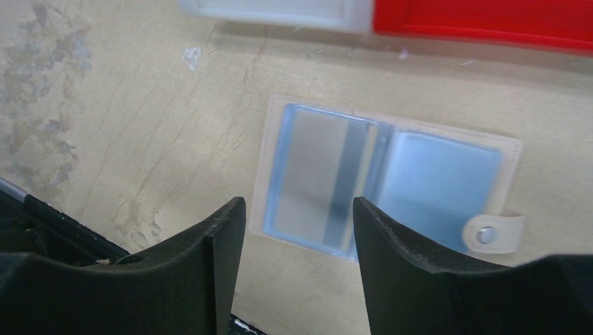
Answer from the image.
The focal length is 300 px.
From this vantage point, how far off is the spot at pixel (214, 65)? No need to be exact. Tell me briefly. It's 9 in away.
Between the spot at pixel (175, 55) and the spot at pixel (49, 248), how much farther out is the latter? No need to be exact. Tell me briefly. by 2 in
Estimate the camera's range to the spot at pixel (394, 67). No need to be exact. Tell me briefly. Estimated at 7 in.
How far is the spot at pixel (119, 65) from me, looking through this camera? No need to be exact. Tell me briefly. Somewhere near 10 in.
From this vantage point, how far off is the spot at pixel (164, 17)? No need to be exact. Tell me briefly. I'd say 9 in.
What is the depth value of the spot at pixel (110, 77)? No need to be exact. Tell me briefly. It's about 10 in away.
